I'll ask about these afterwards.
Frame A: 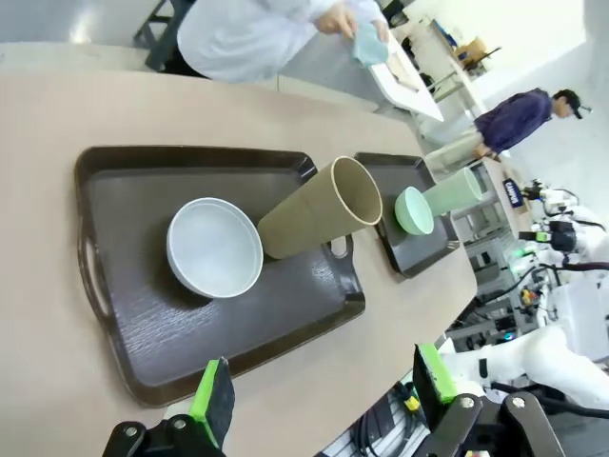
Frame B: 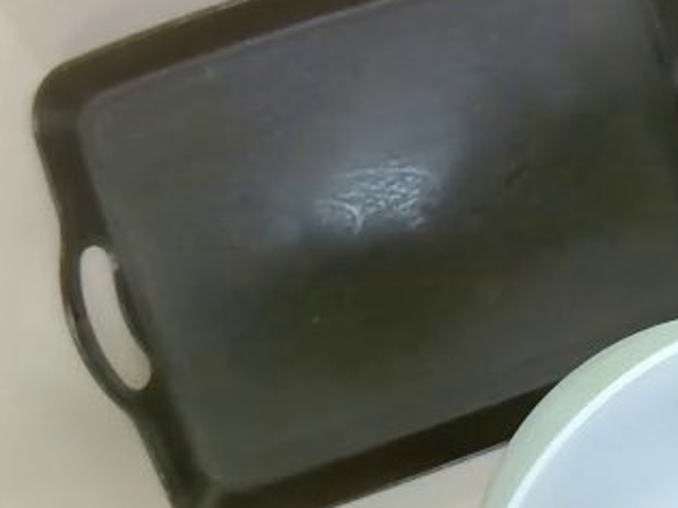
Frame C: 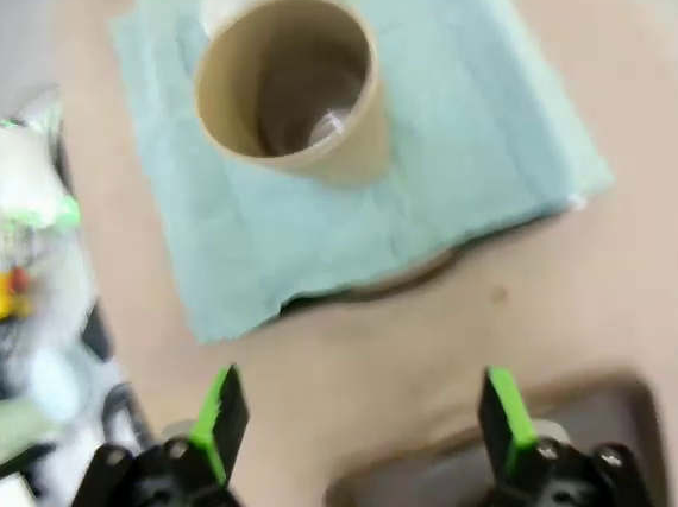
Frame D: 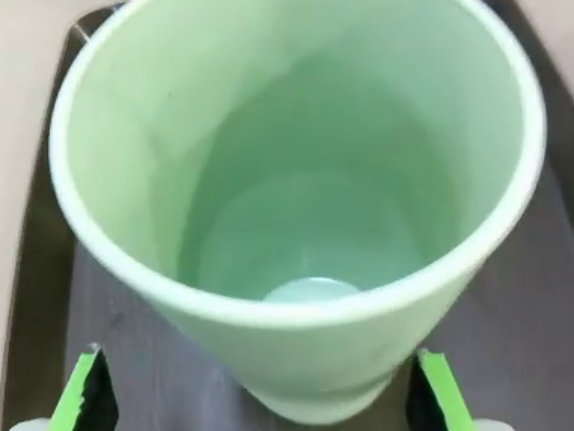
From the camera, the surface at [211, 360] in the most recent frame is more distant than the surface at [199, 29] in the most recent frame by 11.7 centimetres.
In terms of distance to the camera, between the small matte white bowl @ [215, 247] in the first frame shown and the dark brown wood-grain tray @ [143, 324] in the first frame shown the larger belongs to the small matte white bowl.
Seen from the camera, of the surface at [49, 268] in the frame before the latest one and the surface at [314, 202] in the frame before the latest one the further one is the surface at [49, 268] in the frame before the latest one.
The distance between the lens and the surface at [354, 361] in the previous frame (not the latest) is 33.1 centimetres.
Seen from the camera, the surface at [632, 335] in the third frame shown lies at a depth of 27.9 centimetres.
